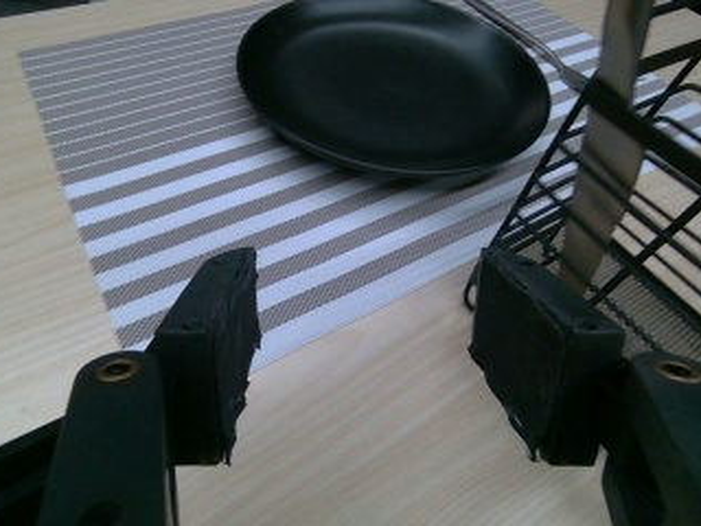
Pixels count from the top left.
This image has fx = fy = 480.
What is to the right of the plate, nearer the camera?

A black wire rack

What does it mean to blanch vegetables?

Boil briefly, then chill in ice water

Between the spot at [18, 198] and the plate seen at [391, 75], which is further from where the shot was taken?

The plate seen at [391, 75].

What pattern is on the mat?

Grey and white stripes

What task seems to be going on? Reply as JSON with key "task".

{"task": "setting or clearing a table"}

